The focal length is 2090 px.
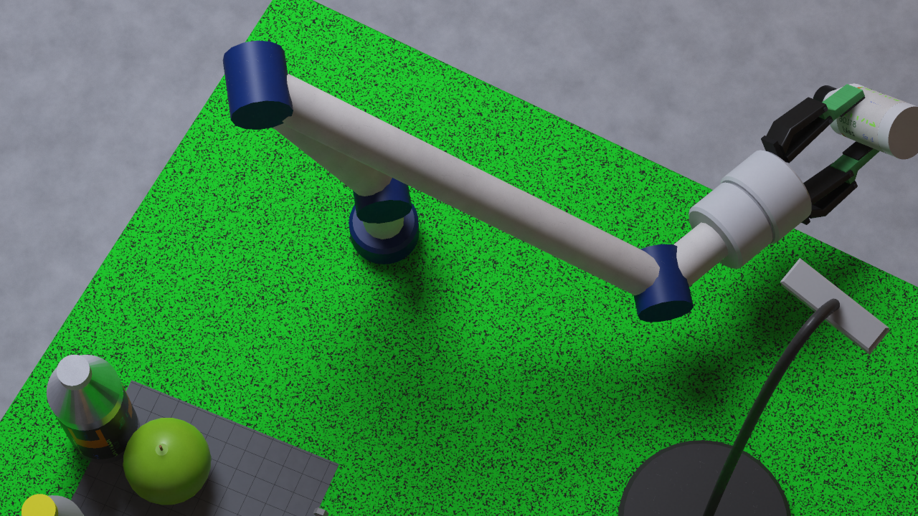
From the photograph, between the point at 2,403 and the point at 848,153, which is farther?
the point at 2,403

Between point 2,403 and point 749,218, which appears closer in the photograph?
point 749,218

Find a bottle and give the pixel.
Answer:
[92,407]

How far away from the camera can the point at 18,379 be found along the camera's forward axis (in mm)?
2969

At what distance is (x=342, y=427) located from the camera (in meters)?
2.07

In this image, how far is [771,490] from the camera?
2.02 m

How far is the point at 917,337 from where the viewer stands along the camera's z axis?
82.63 inches

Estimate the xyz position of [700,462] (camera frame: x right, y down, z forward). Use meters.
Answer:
(0.234, 0.199, 2.032)

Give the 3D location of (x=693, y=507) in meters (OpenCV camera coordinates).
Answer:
(0.226, 0.240, 2.015)

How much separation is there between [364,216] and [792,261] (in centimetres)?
44.7

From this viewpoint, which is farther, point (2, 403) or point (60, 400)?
point (2, 403)

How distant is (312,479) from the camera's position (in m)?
2.04

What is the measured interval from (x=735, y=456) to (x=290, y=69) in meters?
0.69

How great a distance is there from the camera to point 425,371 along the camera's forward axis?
2.09 metres

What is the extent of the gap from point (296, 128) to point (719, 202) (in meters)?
0.43

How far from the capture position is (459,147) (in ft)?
7.16

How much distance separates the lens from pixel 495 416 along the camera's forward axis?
207.0 centimetres

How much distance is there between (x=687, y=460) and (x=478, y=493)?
0.674 feet
